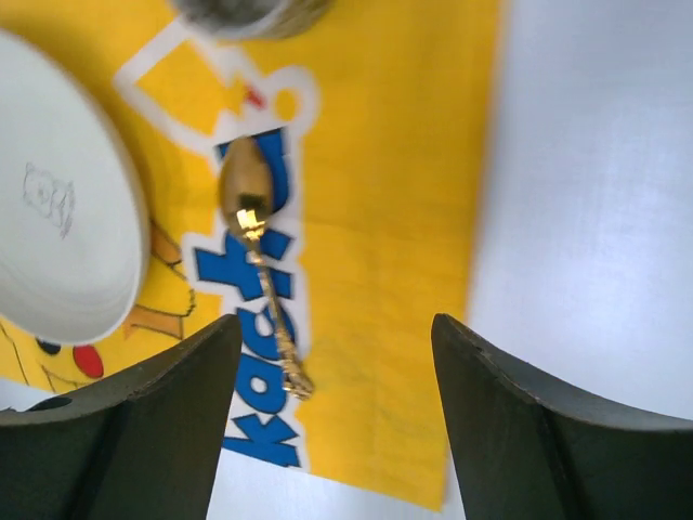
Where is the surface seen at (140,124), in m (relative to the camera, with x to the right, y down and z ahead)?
(-0.117, -0.079, 0.238)

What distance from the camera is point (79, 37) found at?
9.10 inches

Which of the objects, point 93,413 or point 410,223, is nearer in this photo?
point 93,413

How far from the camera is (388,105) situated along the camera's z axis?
0.624 ft

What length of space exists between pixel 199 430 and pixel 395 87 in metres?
0.156

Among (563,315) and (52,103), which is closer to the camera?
(563,315)

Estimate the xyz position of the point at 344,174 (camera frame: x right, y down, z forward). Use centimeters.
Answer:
(-0.1, -4.4, 20.9)

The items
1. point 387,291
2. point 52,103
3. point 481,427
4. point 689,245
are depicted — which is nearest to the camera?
point 481,427

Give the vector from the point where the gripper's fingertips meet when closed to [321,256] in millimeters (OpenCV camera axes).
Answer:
(-10, -24, 81)

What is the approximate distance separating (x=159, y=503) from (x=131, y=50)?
0.228 metres

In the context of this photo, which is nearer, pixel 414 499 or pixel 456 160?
pixel 456 160

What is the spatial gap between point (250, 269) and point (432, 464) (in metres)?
0.160

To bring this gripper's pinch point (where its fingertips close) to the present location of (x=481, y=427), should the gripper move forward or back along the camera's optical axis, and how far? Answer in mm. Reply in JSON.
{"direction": "back", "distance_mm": 51}

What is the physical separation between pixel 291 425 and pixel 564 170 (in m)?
0.223

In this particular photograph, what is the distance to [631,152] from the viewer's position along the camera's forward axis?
0.167 m

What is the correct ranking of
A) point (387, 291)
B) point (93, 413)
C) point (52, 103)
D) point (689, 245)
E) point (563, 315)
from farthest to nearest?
point (52, 103)
point (387, 291)
point (563, 315)
point (689, 245)
point (93, 413)

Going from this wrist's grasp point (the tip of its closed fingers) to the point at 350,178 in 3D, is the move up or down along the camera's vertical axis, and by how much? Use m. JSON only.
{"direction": "up", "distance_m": 0.062}

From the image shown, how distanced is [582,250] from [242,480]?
29.0 cm

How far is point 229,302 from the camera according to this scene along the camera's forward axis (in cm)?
26.3

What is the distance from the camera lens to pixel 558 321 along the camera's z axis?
20.1 cm

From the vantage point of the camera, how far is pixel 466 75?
17.6 cm

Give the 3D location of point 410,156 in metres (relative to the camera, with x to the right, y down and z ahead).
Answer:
(0.030, -0.049, 0.195)

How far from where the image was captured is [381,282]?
0.223 metres

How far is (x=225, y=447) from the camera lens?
317mm

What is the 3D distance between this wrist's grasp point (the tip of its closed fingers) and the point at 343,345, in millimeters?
100

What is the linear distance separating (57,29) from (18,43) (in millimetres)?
25

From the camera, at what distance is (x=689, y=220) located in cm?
16.9
